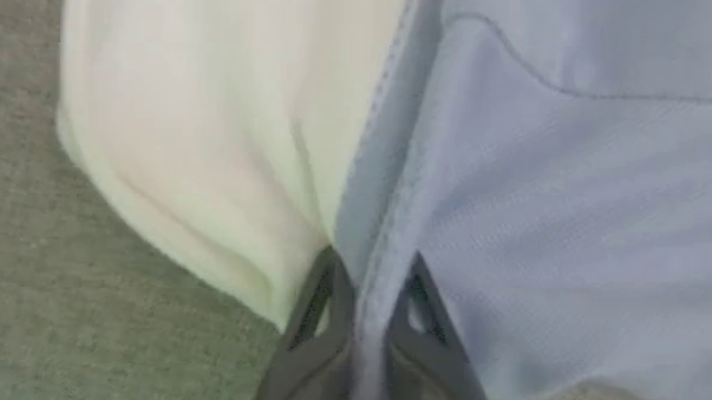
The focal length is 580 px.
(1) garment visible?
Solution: yes
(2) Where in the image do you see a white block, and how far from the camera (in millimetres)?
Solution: I don't see the white block anywhere in the frame.
